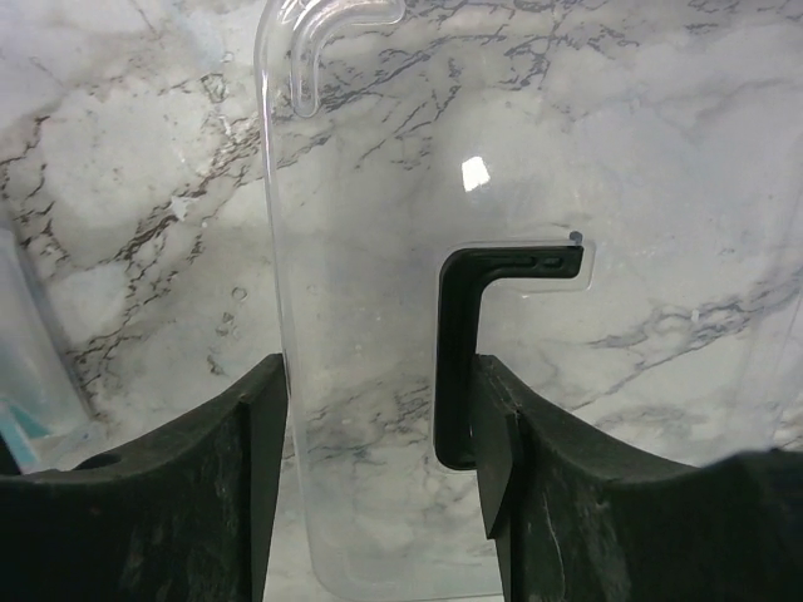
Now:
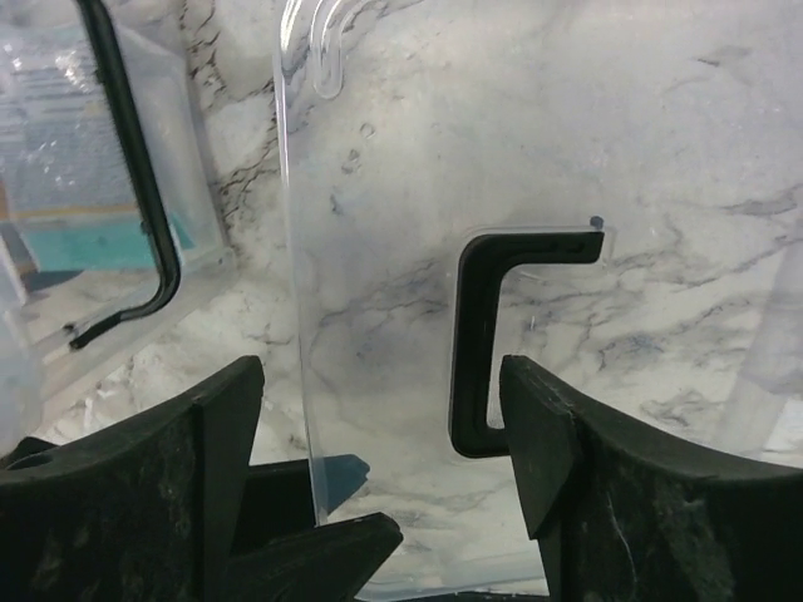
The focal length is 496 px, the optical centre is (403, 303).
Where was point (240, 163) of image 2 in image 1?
[97, 331]
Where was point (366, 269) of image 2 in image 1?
hidden
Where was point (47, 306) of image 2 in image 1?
out of view
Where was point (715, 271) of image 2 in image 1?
[590, 394]
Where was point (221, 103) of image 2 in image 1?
[65, 272]
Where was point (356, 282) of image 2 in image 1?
hidden
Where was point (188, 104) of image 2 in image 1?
[23, 275]
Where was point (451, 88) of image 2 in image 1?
[323, 252]
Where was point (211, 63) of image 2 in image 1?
[47, 232]
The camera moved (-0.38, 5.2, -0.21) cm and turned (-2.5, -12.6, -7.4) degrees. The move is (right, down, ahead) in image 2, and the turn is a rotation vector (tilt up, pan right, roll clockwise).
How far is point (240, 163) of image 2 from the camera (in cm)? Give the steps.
In image 1: (97, 331)
Lens distortion: small
With the camera's turn undone = (97, 331) rotated by (2.5, 12.6, 7.4) degrees = (232, 279)
Shift in y = 279 - 163 = 116 px
Pixels from centre = 279 - 303 = -24 px
Depth = (focal length * move down - pixels from centre * move ahead) / shift = (496 * 5.2 - (-24) * (-0.21)) / 116 = (2579.2 - 5.04) / 116 = 2574.16 / 116 = 22.2 cm
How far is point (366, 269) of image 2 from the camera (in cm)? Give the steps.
In image 1: hidden, so can't triangulate
Estimated depth: about 22.6 cm
